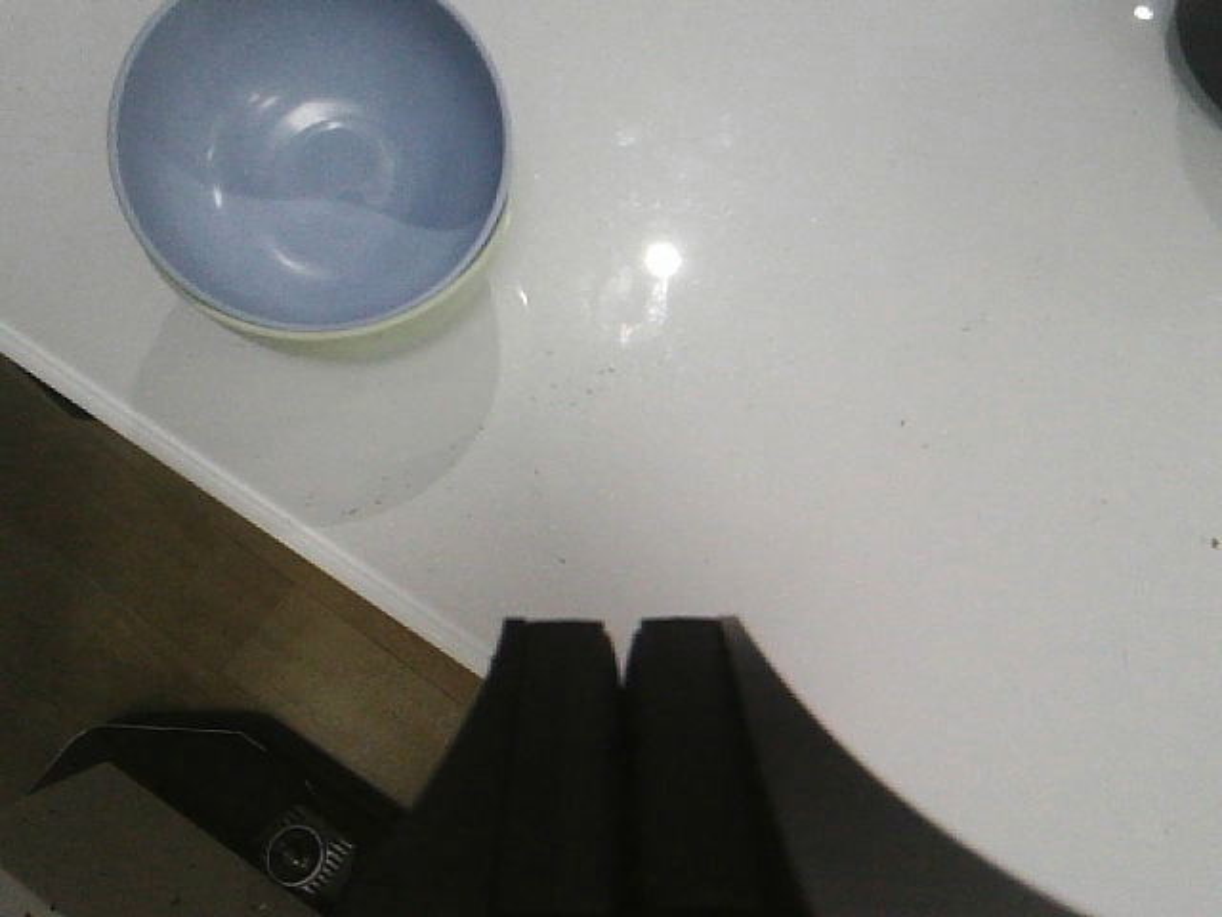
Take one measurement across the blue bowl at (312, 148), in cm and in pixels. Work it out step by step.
True size: about 12.9 cm
Edge pixels: (111, 169), (506, 169)
Size in the image = 506 - 111 = 395 px
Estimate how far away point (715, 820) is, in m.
0.080
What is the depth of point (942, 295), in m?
0.399
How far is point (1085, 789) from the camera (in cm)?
32.7
